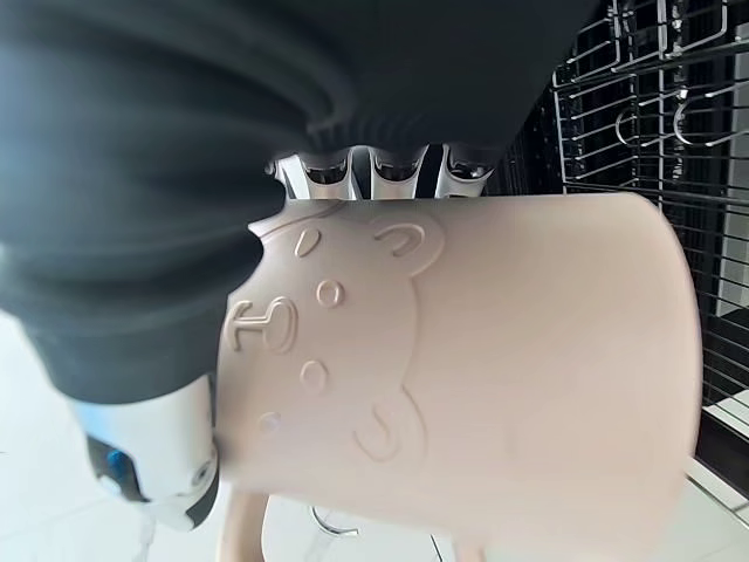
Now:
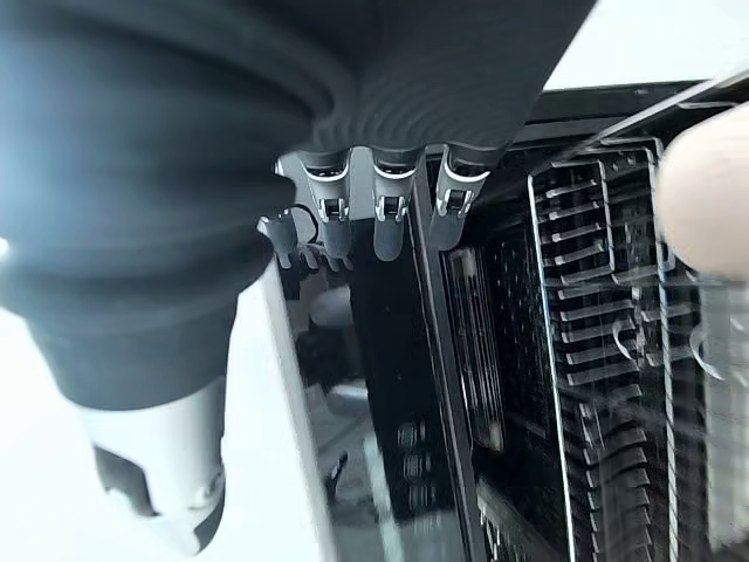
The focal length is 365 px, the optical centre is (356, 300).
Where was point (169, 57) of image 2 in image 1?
on the gripper
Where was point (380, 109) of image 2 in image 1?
on the gripper
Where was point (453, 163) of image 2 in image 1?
on the gripper
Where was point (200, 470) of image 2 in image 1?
on the gripper
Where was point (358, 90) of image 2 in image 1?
on the gripper
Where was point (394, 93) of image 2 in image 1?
on the gripper
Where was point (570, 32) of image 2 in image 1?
on the gripper
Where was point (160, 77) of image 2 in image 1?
on the gripper
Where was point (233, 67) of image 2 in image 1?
on the gripper
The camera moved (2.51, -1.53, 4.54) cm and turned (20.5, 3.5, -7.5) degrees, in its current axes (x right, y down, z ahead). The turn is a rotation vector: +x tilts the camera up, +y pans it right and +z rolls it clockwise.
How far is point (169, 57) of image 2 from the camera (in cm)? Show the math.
In image 1: it moves with the camera, so can't triangulate
Depth ≈ 3.8 cm
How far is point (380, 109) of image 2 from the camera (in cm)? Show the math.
In image 1: it moves with the camera, so can't triangulate
Depth ≈ 7.0 cm
